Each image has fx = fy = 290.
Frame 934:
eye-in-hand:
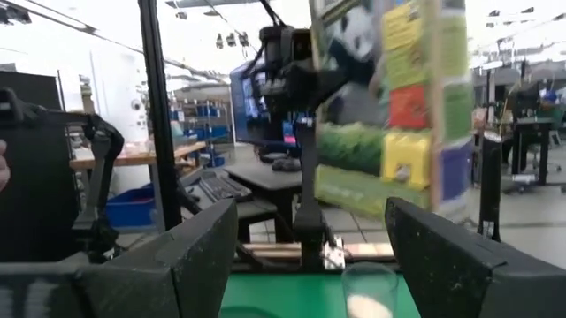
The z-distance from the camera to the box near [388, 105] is 26.1 centimeters.
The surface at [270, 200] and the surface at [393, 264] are 59.5 centimeters apart.
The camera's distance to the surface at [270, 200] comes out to 123.0 centimeters.
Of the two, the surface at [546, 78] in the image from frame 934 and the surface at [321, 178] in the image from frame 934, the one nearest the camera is the surface at [321, 178] in the image from frame 934.
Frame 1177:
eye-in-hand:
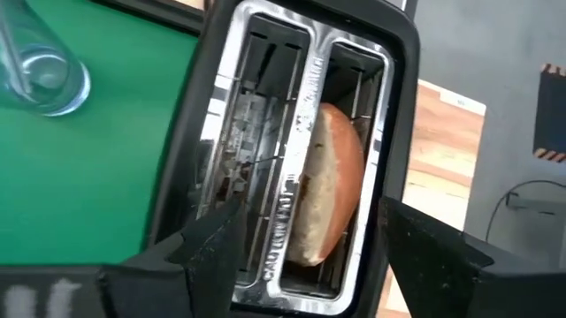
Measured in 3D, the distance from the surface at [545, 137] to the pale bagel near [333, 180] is 195.0 centimeters.
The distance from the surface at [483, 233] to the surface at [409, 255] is 162.6 centimeters.
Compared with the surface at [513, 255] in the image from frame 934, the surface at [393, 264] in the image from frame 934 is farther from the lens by 70.7 centimeters.
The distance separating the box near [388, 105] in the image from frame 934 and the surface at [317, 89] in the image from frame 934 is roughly 11.1 centimeters.
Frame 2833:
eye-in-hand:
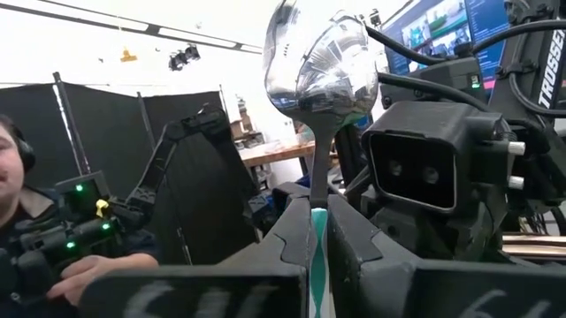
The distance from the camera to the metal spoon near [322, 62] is 10.2 centimeters.
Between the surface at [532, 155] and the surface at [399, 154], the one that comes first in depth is the surface at [399, 154].
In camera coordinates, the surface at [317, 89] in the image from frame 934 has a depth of 35.0 centimeters.
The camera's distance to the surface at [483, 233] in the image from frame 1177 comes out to 138.3 centimeters.
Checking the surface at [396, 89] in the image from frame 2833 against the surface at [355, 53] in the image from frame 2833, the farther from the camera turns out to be the surface at [396, 89] in the image from frame 2833.
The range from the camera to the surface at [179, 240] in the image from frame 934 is 6.9 centimeters.
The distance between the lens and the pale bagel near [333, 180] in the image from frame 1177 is 14.9 centimeters.
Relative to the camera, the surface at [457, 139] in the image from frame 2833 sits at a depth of 13.6 centimeters.
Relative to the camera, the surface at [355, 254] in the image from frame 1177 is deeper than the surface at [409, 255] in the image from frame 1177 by 6.5 centimeters.
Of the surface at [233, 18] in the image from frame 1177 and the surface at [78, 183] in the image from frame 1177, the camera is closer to the surface at [233, 18] in the image from frame 1177.
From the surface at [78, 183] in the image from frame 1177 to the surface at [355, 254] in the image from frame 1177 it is 25.7 centimeters.
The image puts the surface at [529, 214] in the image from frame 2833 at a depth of 23.0 centimeters.
